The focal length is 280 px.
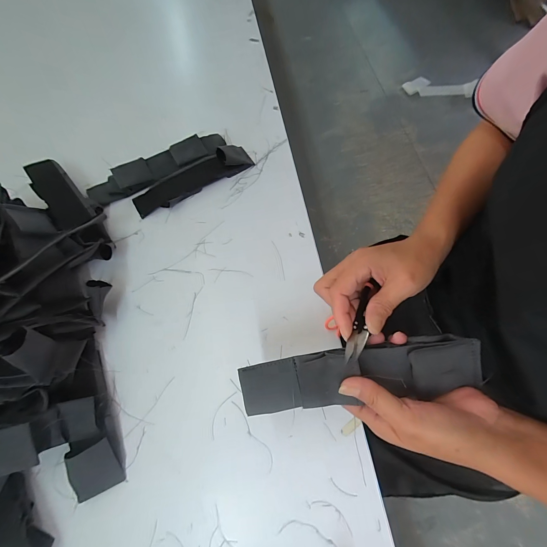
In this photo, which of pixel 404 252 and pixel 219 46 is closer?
pixel 404 252

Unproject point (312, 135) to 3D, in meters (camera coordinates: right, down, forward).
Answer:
(0.213, -0.747, 1.507)

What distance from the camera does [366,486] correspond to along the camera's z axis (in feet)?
0.952

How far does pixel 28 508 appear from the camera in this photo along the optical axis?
11.26 inches

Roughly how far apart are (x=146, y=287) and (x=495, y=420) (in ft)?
1.293

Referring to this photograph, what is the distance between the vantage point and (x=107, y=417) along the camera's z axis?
31.5 centimetres

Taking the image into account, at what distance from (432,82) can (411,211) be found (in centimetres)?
88.1

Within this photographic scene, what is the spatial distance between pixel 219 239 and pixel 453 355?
0.315 meters

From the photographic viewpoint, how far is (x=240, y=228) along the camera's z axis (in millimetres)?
422

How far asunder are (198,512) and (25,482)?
18.9 cm

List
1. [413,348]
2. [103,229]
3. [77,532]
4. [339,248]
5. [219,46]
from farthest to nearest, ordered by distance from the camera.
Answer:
1. [339,248]
2. [219,46]
3. [103,229]
4. [77,532]
5. [413,348]

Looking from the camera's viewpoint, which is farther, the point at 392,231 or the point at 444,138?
the point at 444,138

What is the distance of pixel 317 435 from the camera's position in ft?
1.016

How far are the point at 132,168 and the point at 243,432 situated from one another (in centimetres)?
42.0

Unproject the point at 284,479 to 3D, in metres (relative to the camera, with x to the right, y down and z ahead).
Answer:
(0.012, 0.217, 0.295)

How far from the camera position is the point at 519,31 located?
1843mm

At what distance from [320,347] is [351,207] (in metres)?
1.112

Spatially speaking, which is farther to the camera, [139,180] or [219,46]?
[219,46]

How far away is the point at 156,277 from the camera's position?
0.393 meters

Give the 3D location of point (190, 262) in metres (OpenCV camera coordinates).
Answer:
(-0.119, -0.016, 0.398)

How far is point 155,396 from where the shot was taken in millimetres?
333

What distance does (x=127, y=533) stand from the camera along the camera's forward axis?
283mm

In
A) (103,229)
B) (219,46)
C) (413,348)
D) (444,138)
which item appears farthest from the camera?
(444,138)
